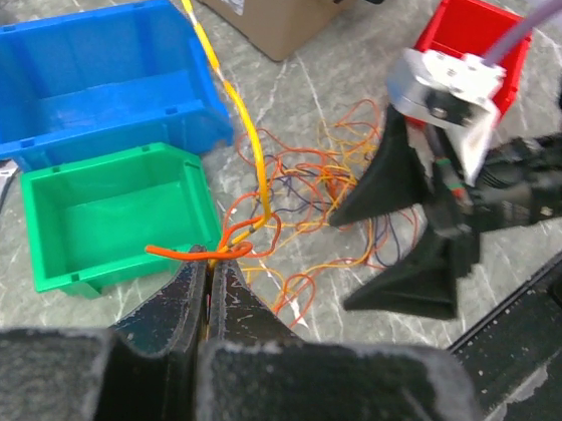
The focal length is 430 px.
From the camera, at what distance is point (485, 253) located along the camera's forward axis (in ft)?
1.751

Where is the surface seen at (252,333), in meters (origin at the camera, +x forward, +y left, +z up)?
(0.079, 0.005, -0.022)

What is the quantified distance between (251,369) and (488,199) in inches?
10.80

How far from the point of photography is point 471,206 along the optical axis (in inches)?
10.36

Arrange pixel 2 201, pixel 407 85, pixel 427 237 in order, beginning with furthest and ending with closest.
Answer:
pixel 2 201, pixel 427 237, pixel 407 85

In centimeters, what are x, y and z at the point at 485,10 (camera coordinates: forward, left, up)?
(58.3, -26.1, 25.8)

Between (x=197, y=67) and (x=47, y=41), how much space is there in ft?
0.542

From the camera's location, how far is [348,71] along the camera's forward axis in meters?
0.605

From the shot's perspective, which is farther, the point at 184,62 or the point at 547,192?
the point at 184,62

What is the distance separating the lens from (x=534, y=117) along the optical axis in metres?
0.627

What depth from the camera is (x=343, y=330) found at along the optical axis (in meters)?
0.470

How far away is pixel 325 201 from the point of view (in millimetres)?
523

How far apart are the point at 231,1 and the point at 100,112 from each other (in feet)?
0.726

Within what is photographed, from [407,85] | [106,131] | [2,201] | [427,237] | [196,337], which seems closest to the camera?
[196,337]

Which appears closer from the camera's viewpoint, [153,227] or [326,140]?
[153,227]

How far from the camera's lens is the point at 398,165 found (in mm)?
350

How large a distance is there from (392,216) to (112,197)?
0.328 metres

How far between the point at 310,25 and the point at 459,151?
1.192ft

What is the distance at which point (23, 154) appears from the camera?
1.224 ft

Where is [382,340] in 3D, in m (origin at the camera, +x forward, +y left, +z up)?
(0.473, -0.106, -0.138)

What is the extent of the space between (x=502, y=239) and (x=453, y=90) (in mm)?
362

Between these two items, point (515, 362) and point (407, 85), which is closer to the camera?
point (407, 85)

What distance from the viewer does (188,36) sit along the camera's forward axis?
51.2 cm
